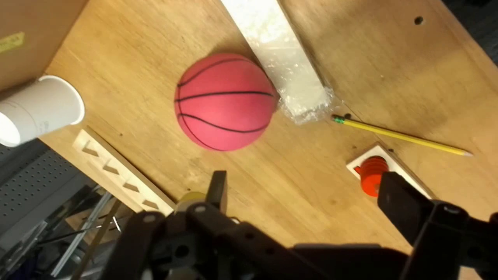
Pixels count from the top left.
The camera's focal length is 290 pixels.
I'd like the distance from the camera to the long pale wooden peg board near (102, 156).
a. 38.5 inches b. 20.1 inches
b. 20.1 inches
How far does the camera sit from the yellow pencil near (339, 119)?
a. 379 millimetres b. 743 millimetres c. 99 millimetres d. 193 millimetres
a. 379 millimetres
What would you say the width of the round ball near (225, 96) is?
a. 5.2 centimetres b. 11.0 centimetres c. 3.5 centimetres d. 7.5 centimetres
b. 11.0 centimetres
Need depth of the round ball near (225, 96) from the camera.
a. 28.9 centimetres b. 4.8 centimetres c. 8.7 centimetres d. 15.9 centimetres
a. 28.9 centimetres
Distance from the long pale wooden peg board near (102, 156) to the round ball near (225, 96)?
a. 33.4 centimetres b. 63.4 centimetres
a. 33.4 centimetres
